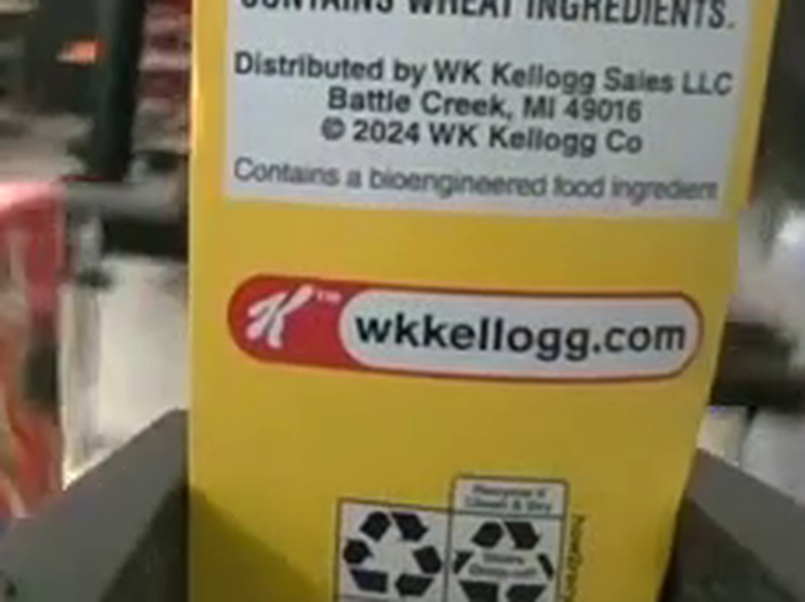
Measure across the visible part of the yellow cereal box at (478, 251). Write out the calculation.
Physical span: about 3.9 cm
Opposite edges: (189, 248), (735, 254)
Span in the image = sqrt((735 - 189)^2 + (254 - 248)^2) = 546 px
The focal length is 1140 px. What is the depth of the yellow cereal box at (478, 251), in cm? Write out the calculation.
Distance = focal length * physical span / span in the image = 1140 * 3.9 / 546 = 8.1 cm
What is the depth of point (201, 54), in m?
0.080
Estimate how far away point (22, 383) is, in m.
0.295
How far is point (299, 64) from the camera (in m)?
0.079
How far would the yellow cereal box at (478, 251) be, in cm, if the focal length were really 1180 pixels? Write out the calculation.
Distance = focal length * physical span / span in the image = 1180 * 3.9 / 546 = 8.4 cm
